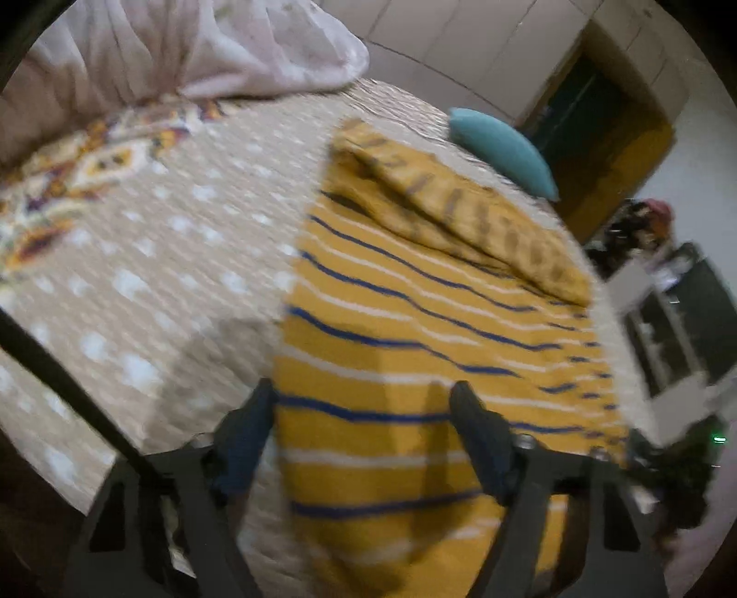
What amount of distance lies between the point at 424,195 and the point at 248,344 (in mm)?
219

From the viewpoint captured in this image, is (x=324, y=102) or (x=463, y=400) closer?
(x=463, y=400)

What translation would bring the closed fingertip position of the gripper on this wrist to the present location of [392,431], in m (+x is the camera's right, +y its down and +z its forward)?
(0.012, 0.019, -0.015)

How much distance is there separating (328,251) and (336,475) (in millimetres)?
130

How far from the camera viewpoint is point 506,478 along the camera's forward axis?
60 mm

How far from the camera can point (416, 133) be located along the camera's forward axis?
1.926 ft

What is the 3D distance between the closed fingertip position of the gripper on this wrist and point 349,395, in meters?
0.014

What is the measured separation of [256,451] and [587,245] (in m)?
2.868

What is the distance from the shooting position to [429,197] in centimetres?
26.2

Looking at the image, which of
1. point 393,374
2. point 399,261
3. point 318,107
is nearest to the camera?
point 393,374

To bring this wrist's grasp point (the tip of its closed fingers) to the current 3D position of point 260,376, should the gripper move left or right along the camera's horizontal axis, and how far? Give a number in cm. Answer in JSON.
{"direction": "left", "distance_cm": 4.4}

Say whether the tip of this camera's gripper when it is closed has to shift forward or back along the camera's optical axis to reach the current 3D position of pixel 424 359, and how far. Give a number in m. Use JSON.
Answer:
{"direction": "forward", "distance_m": 0.021}

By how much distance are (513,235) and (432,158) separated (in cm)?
21.1

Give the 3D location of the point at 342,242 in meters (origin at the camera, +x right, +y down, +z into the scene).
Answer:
(-0.015, -0.045, 0.189)

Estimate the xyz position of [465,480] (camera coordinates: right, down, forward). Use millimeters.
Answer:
(48, 83, 112)

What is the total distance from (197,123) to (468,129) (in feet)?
2.374

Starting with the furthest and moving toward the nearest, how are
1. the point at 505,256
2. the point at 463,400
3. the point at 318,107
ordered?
the point at 318,107, the point at 505,256, the point at 463,400

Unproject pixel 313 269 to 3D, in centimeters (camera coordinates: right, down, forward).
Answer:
(-2.9, -2.2, 16.0)

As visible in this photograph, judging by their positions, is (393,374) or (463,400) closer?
(463,400)

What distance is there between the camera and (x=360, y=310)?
0.515ft

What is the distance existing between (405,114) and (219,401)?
0.932m

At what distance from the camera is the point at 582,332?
0.278m

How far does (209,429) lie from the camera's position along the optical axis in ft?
0.292

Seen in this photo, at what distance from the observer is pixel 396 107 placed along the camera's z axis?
0.766 m

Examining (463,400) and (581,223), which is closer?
(463,400)

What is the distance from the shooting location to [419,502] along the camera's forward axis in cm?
9.9

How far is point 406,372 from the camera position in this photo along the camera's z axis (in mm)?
140
